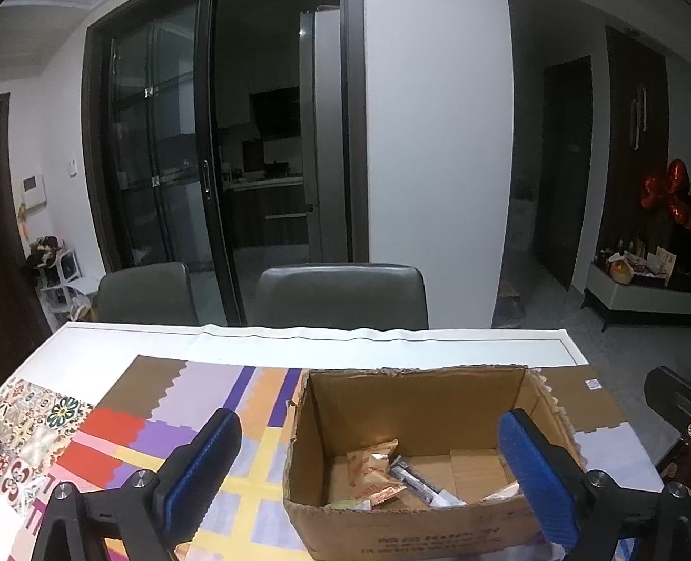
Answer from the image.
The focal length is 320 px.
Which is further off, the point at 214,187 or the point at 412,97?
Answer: the point at 214,187
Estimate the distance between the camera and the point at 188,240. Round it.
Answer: roughly 1.6m
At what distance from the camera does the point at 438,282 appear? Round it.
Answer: roughly 1.4m
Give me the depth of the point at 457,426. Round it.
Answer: roughly 0.3m
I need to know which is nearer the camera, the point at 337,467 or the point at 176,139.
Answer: the point at 337,467
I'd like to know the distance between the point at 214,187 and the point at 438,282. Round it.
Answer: roughly 1.1m
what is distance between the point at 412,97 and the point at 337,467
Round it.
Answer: roughly 1.2m
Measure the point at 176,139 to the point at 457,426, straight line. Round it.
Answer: roughly 1.7m
